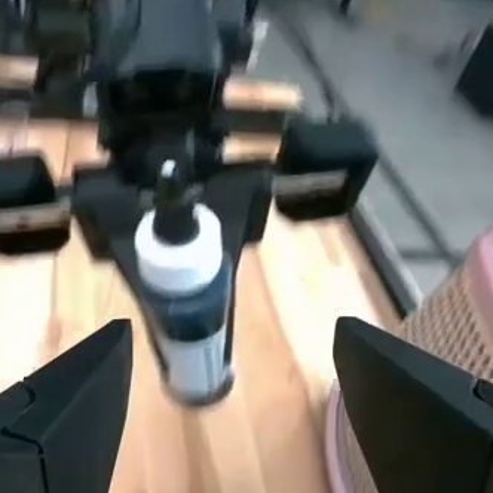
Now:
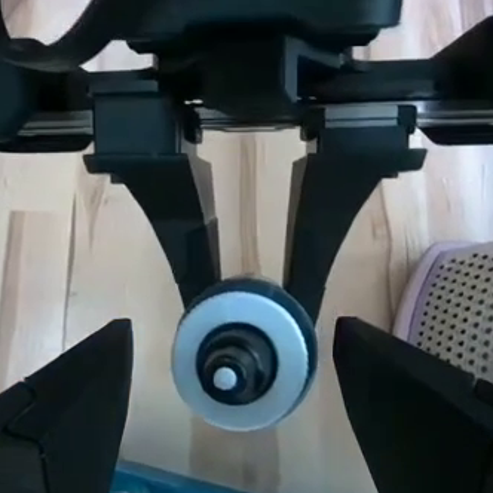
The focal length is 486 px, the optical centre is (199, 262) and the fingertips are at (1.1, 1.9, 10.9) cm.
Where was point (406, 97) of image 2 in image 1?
[260, 168]
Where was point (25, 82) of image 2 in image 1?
[35, 171]
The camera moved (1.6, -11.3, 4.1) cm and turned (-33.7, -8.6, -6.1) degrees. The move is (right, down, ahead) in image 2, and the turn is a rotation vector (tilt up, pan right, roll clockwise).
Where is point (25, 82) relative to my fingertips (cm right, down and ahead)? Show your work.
Match in image 1: (35, 171)
Lens distortion: small
Without the rotation = (35, 171) rotated by (33.7, 8.6, 6.1) degrees = (102, -219)
Shift in y = -219 - 82 = -301 px
Pixels from centre = -219 - 262 = -481 px
Depth = (focal length · move down - pixels from centre · move ahead) / shift = (486 · (-11.3) - (-481) · 4.1) / (-301) = (-5491.8 - (-1972.1)) / (-301) = -3519.7 / (-301) = 11.7 cm
Right of the camera = (x - centre x) · depth / focal length = (25 - 199) · 11.7 / 486 = -4.2 cm
Down from the camera = (y - centre y) · depth / focal length = (82 - 262) · 11.7 / 486 = -4.3 cm
Offset = (right, down, depth) - fingertips = (-4.2, -4.3, 11.7) - (1.1, 1.9, 10.9) = (-5.3, -6.2, 0.8) cm
Would the fingertips close on that exact spot? no
